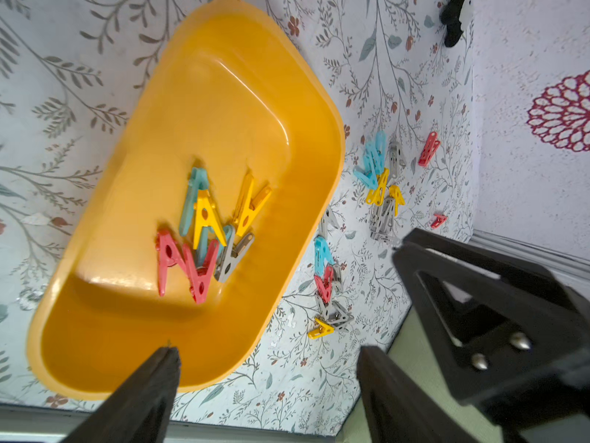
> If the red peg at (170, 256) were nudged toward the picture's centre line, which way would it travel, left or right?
Right
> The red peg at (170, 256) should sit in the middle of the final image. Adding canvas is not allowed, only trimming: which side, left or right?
Right
